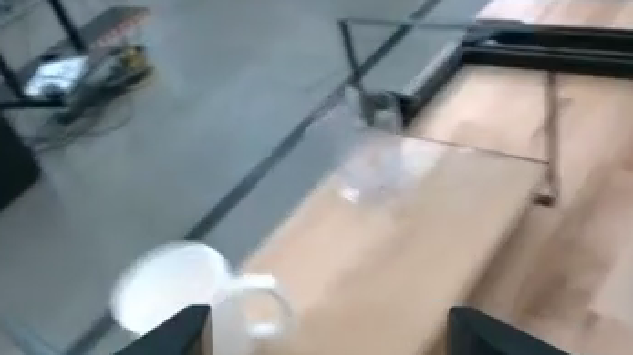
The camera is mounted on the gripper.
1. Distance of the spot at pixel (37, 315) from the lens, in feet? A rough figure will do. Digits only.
6
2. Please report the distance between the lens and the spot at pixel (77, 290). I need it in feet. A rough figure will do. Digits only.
7
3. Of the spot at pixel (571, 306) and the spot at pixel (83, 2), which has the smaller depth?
spot at pixel (571, 306)
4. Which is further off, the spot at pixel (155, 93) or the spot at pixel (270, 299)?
spot at pixel (155, 93)
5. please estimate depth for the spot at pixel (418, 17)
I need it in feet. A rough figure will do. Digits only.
9
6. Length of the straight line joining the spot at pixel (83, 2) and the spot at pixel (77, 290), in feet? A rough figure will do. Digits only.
9
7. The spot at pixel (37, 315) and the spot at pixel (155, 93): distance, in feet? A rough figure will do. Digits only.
5
